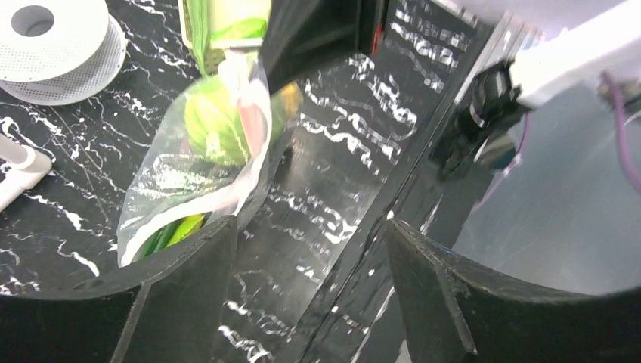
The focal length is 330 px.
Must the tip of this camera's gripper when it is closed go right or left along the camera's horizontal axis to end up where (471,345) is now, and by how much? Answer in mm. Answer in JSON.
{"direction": "right", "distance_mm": 36}

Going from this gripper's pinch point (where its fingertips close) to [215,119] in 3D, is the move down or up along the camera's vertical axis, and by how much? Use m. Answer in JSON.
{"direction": "up", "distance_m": 0.062}

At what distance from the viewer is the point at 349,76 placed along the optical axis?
588 mm

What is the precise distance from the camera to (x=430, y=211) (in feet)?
1.78

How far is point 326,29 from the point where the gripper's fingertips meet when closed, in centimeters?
13.0

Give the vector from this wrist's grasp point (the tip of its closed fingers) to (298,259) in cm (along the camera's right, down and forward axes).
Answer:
(-2.2, 9.3, 34.1)

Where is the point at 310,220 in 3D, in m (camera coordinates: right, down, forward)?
(-0.007, 0.055, 0.508)

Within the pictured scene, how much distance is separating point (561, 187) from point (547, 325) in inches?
26.90

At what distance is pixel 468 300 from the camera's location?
2.79 inches

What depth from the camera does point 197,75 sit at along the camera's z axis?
1.790 feet

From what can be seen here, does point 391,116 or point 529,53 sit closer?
point 529,53

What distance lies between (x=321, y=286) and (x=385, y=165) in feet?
0.73

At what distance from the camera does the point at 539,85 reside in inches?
16.51

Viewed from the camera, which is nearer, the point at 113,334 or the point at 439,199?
the point at 113,334

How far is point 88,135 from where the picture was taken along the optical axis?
0.49m

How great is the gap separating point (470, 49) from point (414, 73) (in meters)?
0.14

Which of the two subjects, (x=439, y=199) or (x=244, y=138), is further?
(x=439, y=199)

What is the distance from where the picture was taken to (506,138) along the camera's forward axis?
0.59m

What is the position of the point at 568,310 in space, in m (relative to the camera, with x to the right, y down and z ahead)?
(0.035, 0.017, 0.045)

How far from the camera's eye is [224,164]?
0.25 meters

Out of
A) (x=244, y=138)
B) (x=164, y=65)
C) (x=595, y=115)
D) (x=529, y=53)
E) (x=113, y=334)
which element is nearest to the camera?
(x=113, y=334)

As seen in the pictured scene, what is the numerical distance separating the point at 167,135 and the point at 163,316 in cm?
20.2

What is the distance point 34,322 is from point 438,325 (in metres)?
0.09

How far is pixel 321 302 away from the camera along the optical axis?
1.572ft

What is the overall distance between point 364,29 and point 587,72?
0.34 m

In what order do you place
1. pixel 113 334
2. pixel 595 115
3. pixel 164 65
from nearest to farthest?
pixel 113 334, pixel 164 65, pixel 595 115

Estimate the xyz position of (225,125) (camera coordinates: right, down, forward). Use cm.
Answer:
(-6.1, -4.0, 22.3)
